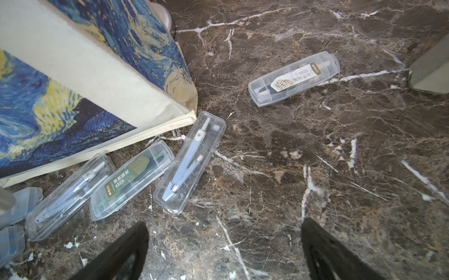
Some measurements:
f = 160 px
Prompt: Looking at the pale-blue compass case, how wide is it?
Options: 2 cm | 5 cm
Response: 5 cm

